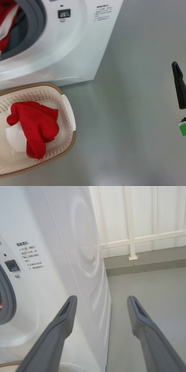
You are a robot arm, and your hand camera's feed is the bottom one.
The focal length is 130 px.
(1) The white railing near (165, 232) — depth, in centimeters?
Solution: The z-distance from the camera to the white railing near (165, 232) is 93cm.
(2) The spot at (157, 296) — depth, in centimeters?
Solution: The z-distance from the camera to the spot at (157, 296) is 75cm.
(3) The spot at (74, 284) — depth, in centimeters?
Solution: The z-distance from the camera to the spot at (74, 284) is 28cm.
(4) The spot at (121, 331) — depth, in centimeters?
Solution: The z-distance from the camera to the spot at (121, 331) is 60cm.
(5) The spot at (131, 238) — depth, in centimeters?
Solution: The z-distance from the camera to the spot at (131, 238) is 96cm.
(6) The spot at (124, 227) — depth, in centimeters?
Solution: The z-distance from the camera to the spot at (124, 227) is 95cm.
